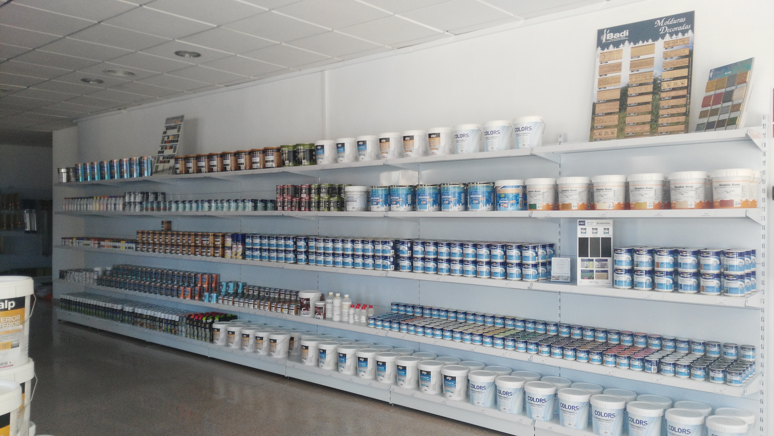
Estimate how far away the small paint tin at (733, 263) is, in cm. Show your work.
Edge pixels: (733, 249), (733, 273)
Real span: about 13.1 cm
Span in pixels = 273 - 249 = 24 px
Focal length: about 570 px
Distance = focal length * real span / span in pixels = 570 * 13.1 / 24 = 311.1 cm
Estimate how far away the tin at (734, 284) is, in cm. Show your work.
Edge pixels: (733, 273), (733, 296)
Real span: about 12.3 cm
Span in pixels = 296 - 273 = 23 px
Distance = focal length * real span / span in pixels = 570 * 12.3 / 23 = 304.8 cm
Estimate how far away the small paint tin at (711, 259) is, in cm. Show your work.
Edge pixels: (710, 248), (710, 272)
Real span: about 13.4 cm
Span in pixels = 272 - 248 = 24 px
Distance = focal length * real span / span in pixels = 570 * 13.4 / 24 = 318.2 cm
